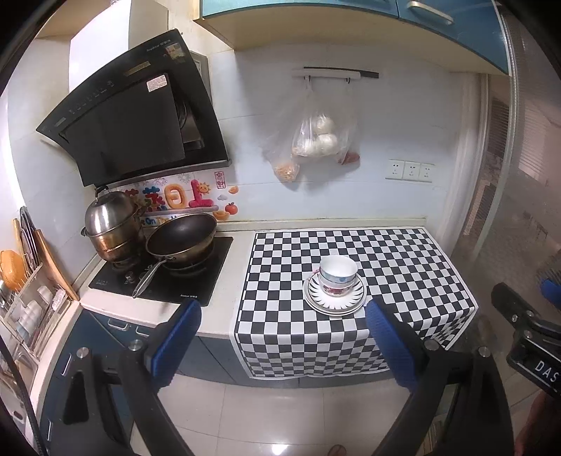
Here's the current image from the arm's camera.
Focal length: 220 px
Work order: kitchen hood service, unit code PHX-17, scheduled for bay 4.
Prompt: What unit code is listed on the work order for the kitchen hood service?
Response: The unit code listed is PHX-17.

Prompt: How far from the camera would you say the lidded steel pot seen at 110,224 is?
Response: About 63.3 cm.

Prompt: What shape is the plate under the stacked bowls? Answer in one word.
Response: Round

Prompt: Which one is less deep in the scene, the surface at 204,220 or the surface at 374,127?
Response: The surface at 374,127 is the nearer one.

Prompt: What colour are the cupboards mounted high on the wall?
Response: The upper cupboards are blue.

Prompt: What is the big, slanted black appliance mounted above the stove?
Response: A range hood

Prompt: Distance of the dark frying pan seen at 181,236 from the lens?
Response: Maybe 82.7 cm.

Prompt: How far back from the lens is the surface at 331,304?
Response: Its depth is about 57.0 cm.

